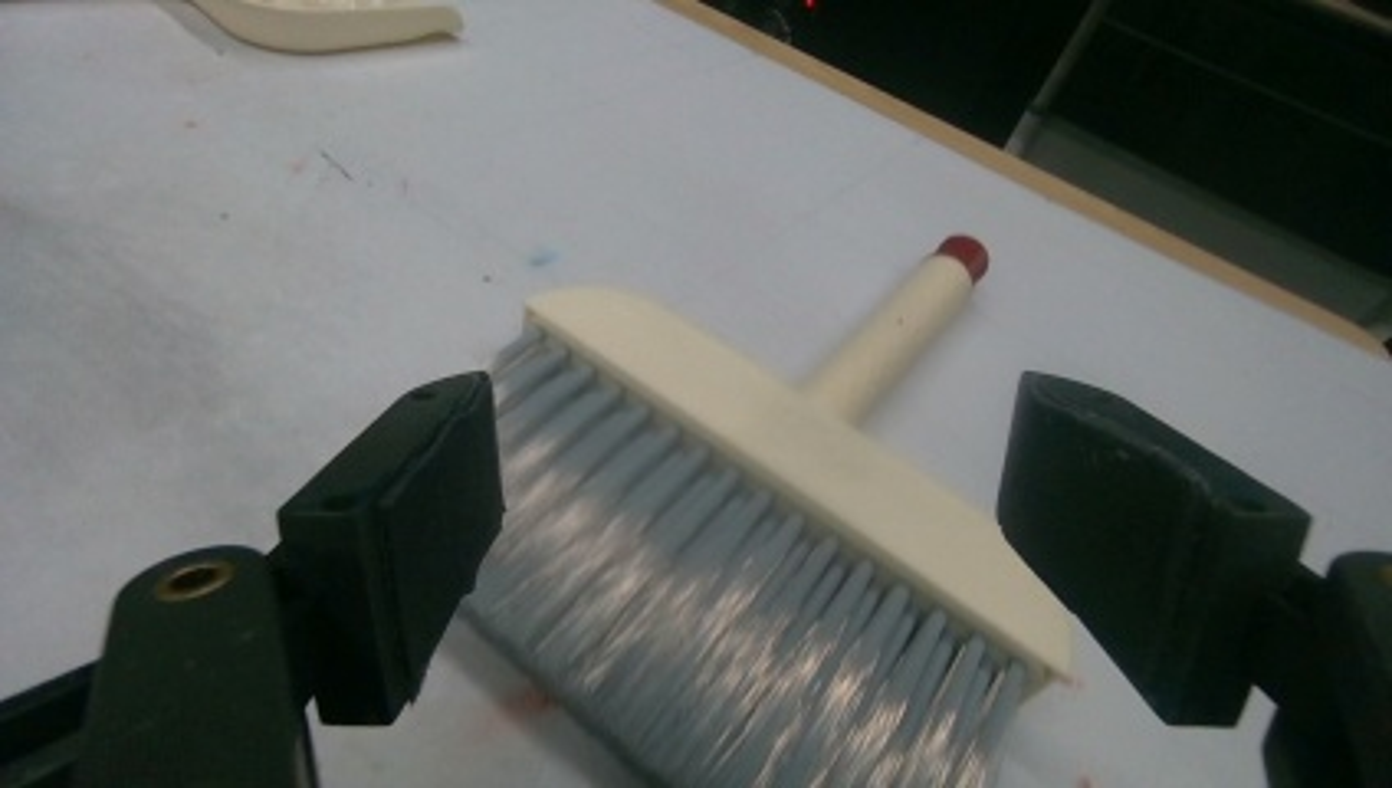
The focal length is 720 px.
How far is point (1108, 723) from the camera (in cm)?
17.6
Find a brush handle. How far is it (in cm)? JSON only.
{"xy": [851, 379], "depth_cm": 21.7}
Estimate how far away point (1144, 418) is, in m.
0.082
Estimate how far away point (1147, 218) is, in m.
1.473
